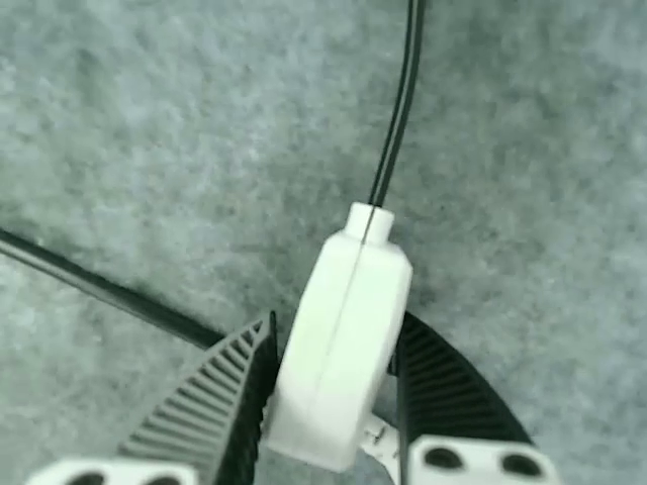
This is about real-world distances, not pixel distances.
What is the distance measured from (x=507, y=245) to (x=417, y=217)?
28 millimetres

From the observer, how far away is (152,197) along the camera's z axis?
0.11m

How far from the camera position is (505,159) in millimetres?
118

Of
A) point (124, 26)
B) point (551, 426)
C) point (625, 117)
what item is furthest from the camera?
point (551, 426)

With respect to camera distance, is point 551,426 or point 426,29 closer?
point 426,29

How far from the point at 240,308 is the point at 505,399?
0.285ft

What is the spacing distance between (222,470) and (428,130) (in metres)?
0.09

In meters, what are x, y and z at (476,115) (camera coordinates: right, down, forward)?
(0.039, -0.032, 0.114)

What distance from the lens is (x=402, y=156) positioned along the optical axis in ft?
0.38

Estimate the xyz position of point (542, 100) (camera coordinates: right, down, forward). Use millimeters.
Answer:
(55, -36, 115)

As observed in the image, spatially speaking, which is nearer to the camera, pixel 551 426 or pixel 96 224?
pixel 96 224

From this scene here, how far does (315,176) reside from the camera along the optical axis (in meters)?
0.11

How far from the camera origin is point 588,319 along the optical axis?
0.448 ft

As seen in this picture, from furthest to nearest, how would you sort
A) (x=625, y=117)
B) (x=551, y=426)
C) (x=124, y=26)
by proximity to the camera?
(x=551, y=426) → (x=625, y=117) → (x=124, y=26)

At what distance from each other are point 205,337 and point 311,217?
0.04 metres

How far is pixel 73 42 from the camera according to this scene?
0.320 ft

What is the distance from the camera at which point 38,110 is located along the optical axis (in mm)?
101

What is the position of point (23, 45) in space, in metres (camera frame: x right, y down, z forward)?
(-0.063, -0.042, 0.096)

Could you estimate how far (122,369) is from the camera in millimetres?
122

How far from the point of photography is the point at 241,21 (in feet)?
0.33

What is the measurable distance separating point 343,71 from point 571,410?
12.7 cm

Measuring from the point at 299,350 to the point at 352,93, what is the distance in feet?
0.20
